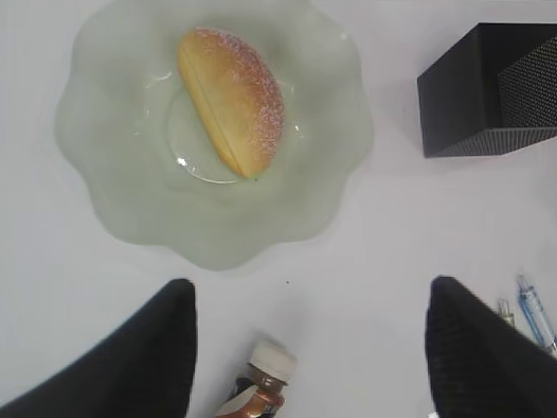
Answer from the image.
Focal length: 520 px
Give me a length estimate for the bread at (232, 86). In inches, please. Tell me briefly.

It's 4.3 in long.

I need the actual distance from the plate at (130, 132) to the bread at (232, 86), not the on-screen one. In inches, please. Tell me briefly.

~3.6 in

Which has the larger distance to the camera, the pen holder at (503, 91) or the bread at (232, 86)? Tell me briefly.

The pen holder is deeper.

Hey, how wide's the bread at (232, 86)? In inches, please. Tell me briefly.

2.3 in

